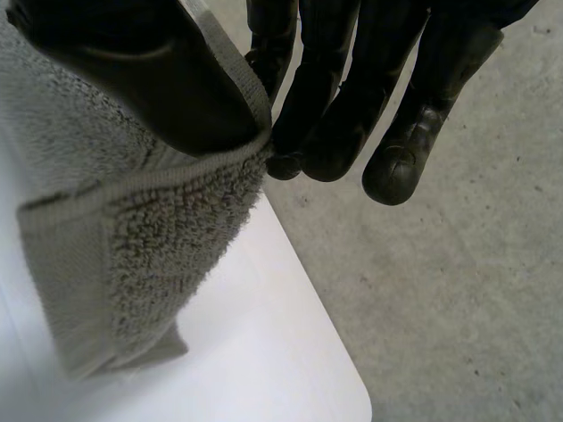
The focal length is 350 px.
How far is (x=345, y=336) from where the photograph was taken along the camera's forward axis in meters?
0.73

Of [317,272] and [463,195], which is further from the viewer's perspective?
[317,272]

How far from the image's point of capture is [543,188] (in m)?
0.56

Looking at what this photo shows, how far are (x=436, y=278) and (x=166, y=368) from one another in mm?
488

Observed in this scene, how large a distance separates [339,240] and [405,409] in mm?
353

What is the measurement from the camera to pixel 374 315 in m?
0.70

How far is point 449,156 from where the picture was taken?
2.033ft

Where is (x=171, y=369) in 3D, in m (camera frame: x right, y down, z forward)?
(-0.123, 0.178, 0.393)

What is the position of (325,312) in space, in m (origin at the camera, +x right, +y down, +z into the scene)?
(0.091, 0.211, 0.733)

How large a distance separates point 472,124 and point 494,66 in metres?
0.10

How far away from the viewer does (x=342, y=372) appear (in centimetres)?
67.3

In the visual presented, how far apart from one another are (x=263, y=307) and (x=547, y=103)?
1.828 feet

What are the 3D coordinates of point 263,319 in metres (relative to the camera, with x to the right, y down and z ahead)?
(-0.029, 0.175, 0.566)

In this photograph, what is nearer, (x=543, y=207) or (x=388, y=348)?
(x=543, y=207)

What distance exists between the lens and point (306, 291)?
71.8 cm

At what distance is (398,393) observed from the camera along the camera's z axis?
690 mm

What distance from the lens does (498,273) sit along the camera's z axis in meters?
0.60

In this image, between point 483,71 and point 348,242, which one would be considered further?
point 348,242

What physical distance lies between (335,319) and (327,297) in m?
0.05

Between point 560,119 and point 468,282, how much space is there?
0.30 meters

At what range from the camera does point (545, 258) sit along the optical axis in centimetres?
56.8
